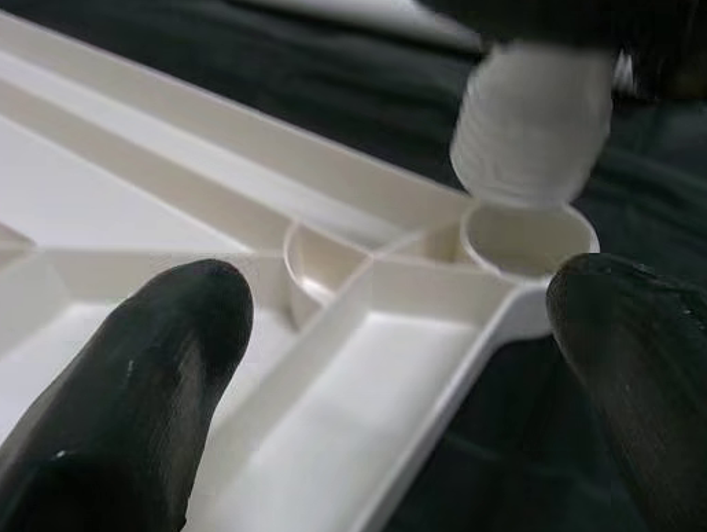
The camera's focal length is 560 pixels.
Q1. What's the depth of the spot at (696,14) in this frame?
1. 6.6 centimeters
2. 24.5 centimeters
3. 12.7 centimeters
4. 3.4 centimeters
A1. 3

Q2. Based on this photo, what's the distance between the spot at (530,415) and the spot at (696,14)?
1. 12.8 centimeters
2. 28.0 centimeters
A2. 1

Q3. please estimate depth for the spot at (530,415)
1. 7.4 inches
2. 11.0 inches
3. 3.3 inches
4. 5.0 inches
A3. 1

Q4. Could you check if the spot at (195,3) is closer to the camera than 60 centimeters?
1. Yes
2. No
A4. 1

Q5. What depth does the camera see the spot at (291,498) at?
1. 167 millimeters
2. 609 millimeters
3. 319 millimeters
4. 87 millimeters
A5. 1

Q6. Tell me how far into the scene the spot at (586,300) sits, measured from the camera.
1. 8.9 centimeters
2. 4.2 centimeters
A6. 1

